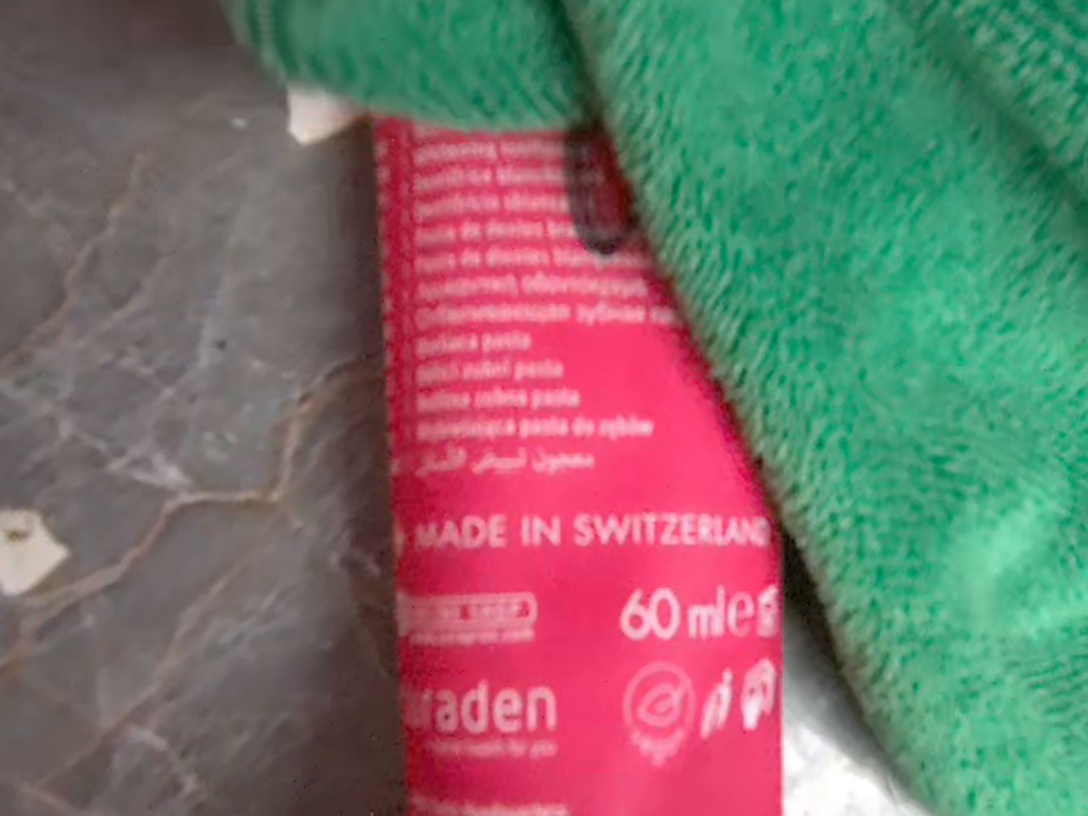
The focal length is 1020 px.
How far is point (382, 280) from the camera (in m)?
0.10
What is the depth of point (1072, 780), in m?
0.10
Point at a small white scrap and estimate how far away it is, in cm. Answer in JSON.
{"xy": [14, 535], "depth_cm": 9.3}
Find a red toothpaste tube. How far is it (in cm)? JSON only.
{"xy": [581, 517], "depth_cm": 8.0}
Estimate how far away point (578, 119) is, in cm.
8.3
